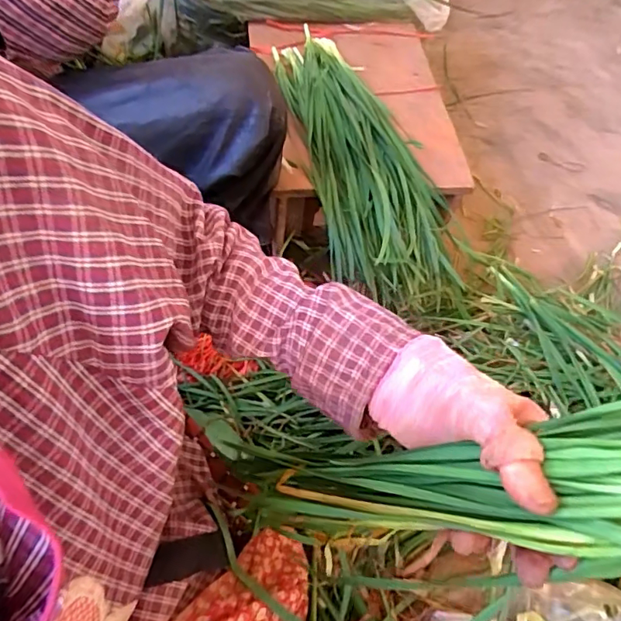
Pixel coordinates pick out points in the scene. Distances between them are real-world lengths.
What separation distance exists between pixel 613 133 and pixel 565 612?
1217 millimetres

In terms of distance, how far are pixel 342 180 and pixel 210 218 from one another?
1.301 feet

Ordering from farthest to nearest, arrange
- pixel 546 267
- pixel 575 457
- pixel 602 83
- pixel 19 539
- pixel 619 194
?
1. pixel 602 83
2. pixel 619 194
3. pixel 546 267
4. pixel 575 457
5. pixel 19 539

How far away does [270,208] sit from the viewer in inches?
30.44

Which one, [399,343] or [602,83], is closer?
[399,343]

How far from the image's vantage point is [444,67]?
1.386 meters

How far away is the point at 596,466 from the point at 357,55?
0.850 meters

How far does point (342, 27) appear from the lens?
0.952 metres

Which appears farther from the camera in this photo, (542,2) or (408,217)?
(542,2)

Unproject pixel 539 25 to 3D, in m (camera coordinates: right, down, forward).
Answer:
(0.657, -0.819, 1.468)

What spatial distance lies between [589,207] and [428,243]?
0.665 meters

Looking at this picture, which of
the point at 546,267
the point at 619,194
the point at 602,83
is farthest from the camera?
the point at 602,83

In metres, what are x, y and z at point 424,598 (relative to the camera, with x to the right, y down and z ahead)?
(0.115, 0.292, 0.502)

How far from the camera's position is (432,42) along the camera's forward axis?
140.3cm

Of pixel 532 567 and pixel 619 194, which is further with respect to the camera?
pixel 619 194

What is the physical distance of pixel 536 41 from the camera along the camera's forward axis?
145.0 centimetres

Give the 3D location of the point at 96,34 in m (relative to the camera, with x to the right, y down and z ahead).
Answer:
(-0.229, -0.295, 0.542)

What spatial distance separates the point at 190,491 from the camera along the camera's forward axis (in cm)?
46.3

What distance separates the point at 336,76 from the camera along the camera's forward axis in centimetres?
81.0

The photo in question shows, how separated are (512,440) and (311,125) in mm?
658

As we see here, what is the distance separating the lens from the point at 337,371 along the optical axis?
34.0cm

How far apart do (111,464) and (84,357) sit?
0.249 feet

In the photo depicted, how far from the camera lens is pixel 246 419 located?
0.746 meters
